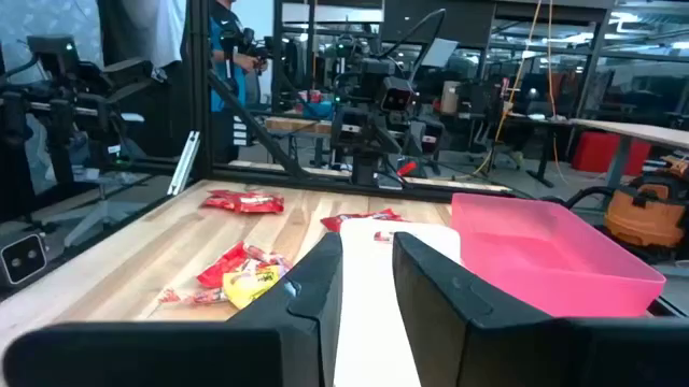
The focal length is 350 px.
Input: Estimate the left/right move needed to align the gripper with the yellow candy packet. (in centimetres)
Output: Left by 11.3 centimetres.
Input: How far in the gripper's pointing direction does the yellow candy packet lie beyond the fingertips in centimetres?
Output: 22.1 centimetres.
